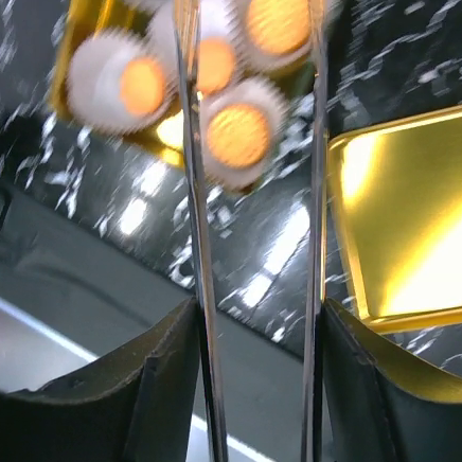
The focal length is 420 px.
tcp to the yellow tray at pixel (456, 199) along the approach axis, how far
16.6 centimeters.
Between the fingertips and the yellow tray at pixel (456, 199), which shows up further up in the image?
The yellow tray at pixel (456, 199).
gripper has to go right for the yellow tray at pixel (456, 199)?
Yes.
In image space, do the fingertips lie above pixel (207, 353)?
Yes.
